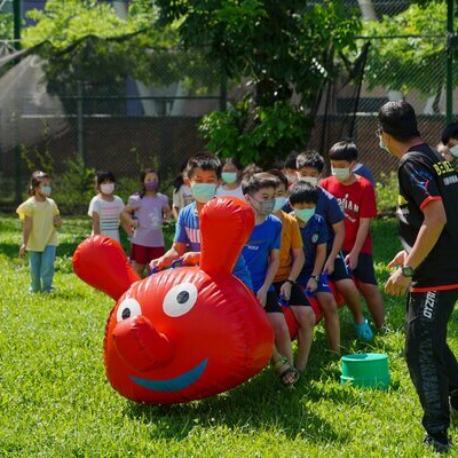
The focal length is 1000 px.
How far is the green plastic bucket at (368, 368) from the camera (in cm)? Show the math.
Endpoints: (340, 370), (389, 370)
True size ~ 33.0 cm
Size in pixels = 389 - 340 = 49 px
Depth = focal length * true size / size in pixels = 1000 * 33.0 / 49 = 673.5 cm
